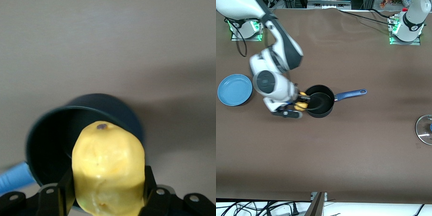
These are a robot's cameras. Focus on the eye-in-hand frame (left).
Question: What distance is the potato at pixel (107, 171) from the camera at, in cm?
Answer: approx. 12.5 cm

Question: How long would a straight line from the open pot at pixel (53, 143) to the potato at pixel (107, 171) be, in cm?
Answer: approx. 22.0 cm

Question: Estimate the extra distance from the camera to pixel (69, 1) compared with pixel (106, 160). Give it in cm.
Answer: approx. 14.4 cm

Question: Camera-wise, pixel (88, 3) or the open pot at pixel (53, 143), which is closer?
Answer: pixel (88, 3)

